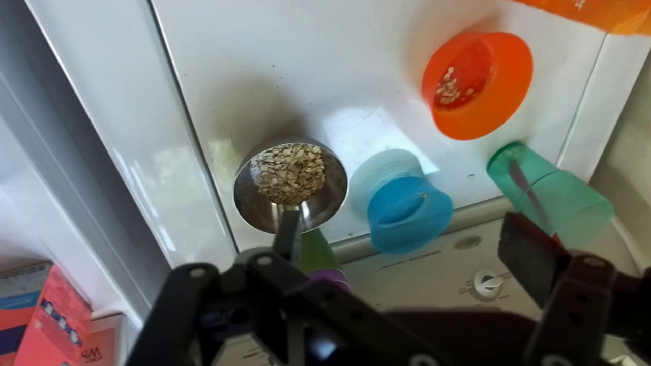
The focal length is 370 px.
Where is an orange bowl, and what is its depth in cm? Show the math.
Location: (501, 96)
Opposite edges: (457, 34), (501, 126)
Apparent size = √((501 − 457)² + (126 − 34)²) = 102 px
Physical size ≈ 11.4 cm
Distance from the camera = focal length × physical size / apparent size = 370 × 11.4 / 102 = 41.4 cm
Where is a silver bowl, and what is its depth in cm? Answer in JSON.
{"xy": [333, 185], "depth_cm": 41.7}
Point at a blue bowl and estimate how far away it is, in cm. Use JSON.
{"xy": [410, 219], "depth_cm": 54.2}
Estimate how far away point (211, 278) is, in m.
0.105
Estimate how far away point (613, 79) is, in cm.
50.2
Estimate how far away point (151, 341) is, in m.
0.083
